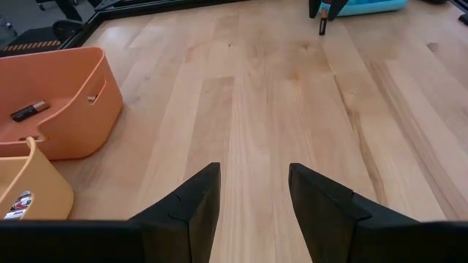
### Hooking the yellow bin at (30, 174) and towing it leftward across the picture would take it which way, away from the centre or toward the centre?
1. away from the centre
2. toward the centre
1. away from the centre

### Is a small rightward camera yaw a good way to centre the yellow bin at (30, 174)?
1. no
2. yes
1. no

